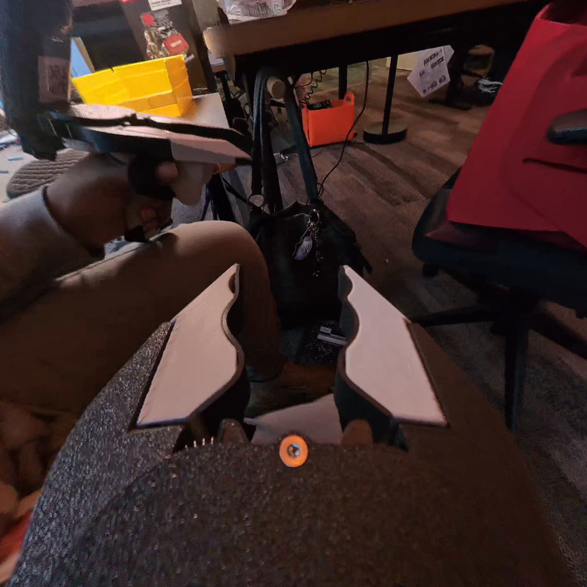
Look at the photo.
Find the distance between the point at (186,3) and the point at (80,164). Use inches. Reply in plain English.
That's roughly 32.6 in.

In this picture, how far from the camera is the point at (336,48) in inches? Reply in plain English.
17.1 in from the camera.

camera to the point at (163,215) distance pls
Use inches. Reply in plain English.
About 10.8 in from the camera.

